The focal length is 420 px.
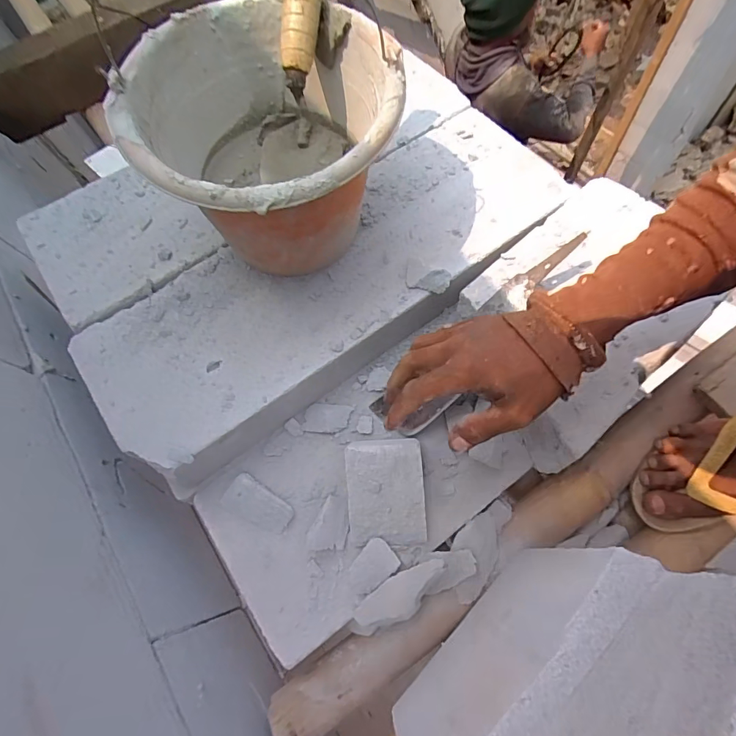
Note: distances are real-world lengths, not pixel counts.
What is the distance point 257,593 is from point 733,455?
483 mm

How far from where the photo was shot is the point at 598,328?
281 mm

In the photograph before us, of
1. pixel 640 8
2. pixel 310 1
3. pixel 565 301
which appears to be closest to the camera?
pixel 565 301

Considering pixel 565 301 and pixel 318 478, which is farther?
pixel 318 478

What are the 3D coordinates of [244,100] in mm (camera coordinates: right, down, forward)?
(-136, -293, 463)

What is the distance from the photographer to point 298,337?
1.488 feet

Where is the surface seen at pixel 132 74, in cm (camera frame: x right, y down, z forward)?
(-20.2, -25.2, 36.4)

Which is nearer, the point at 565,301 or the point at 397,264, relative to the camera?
the point at 565,301

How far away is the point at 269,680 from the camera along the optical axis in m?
0.476

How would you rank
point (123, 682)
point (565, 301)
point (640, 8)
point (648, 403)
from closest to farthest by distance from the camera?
point (565, 301) → point (123, 682) → point (648, 403) → point (640, 8)

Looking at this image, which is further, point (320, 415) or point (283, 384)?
point (320, 415)

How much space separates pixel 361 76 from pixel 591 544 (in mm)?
544

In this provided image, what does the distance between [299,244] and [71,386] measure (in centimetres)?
35.5

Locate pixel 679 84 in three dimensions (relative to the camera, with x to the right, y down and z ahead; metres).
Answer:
(1.489, -1.355, 2.021)

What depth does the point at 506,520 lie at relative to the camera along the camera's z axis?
0.455 metres

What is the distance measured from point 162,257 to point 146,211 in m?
0.080

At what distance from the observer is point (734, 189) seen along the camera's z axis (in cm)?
27.1

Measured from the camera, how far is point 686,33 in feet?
6.149

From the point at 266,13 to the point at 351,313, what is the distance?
0.300 metres

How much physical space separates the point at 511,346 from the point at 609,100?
2313 millimetres

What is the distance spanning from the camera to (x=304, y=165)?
0.451m

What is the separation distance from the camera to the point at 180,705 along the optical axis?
13.97 inches

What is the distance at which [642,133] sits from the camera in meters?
2.255
